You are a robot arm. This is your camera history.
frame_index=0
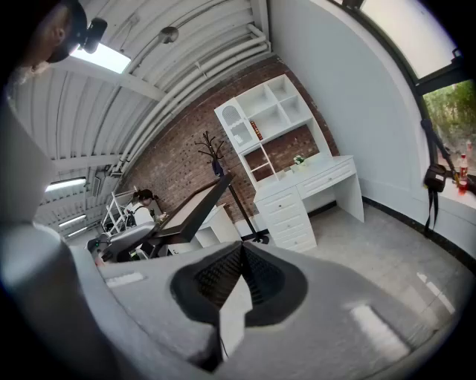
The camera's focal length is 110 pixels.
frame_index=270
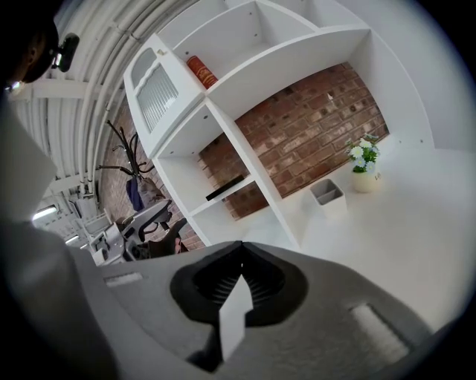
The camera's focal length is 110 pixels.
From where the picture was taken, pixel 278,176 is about 57 cm away.
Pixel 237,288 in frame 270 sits 28 cm from the camera.
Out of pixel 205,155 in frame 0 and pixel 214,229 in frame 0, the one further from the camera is pixel 205,155 in frame 0.
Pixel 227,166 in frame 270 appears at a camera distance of 63 cm.
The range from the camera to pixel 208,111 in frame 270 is 31 cm.
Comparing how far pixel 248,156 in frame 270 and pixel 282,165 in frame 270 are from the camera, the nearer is pixel 248,156 in frame 270.
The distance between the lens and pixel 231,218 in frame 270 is 61 cm.
